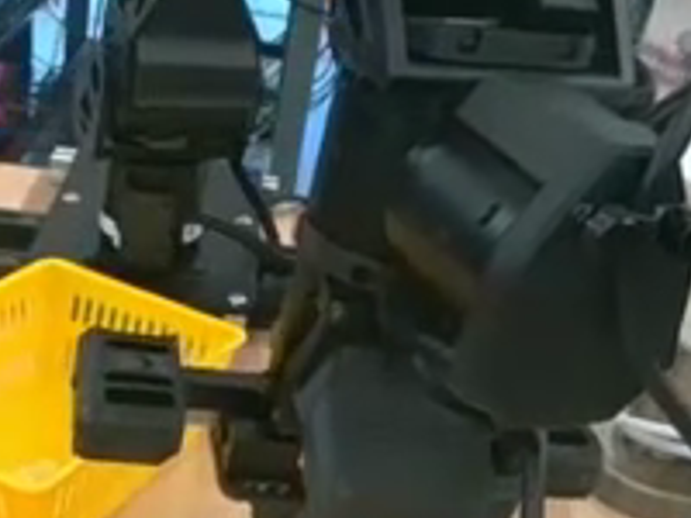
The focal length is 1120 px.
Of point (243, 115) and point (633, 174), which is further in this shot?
point (243, 115)

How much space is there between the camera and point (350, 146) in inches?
12.64

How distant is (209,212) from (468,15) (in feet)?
1.143

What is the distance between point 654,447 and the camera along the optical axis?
1.725 feet

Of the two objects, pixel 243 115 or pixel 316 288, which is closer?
pixel 316 288

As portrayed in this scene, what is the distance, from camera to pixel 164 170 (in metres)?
0.597

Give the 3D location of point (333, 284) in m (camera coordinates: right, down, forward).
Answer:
(-0.003, 0.008, 0.336)

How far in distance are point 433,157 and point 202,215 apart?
35.1cm

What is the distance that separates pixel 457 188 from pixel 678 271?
0.186ft

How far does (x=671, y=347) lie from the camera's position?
0.925 feet

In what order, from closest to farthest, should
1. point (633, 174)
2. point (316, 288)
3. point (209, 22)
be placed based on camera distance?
point (633, 174) → point (316, 288) → point (209, 22)

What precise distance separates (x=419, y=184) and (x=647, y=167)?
0.183ft

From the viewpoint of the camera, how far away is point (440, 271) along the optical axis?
27.9 cm

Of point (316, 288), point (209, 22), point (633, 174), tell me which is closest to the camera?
point (633, 174)

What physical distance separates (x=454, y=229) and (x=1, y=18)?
2.169m

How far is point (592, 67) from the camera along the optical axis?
1.012 feet

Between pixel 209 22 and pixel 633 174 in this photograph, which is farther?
pixel 209 22

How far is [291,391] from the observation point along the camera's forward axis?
34.7 cm

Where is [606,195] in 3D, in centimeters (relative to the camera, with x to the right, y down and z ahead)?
(5.9, -1.4, 25.7)

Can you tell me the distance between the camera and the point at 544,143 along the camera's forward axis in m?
0.267

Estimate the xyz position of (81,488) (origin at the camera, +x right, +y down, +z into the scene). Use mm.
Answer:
(-99, 86, 414)

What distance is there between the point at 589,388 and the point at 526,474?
54 millimetres

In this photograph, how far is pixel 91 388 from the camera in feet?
1.139
